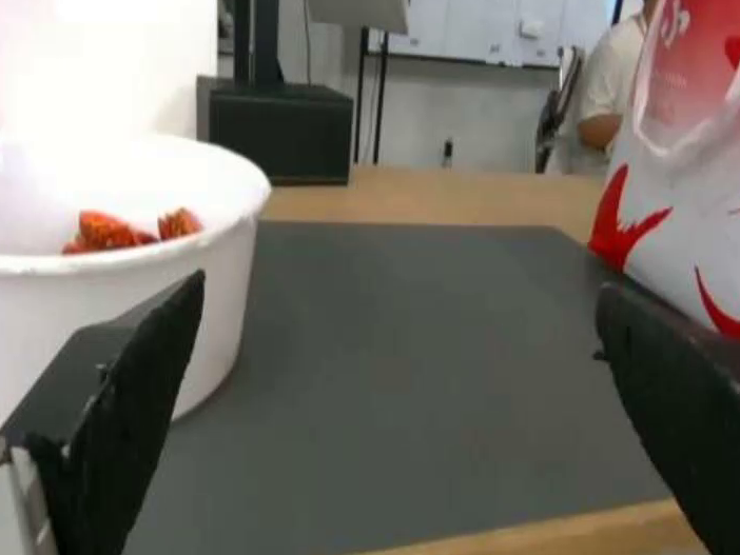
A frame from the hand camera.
How far off is the point at x=564, y=98 from whoever took this picture? Roughly is fine. 232 cm
Estimate the distance from the camera to the point at x=705, y=46. Roughly is fine. 41 cm
What's the distance to the point at x=13, y=515 from the camera position? Roughly is fine. 7 cm
Please report the distance between the lens and the point at x=424, y=312. Roughly is fine. 44 cm
does the point at x=657, y=334 sit further than 20 cm away from the lens
Yes or no? no
Can you tell me which is farther away, the point at x=591, y=519 or the point at x=132, y=427? the point at x=591, y=519
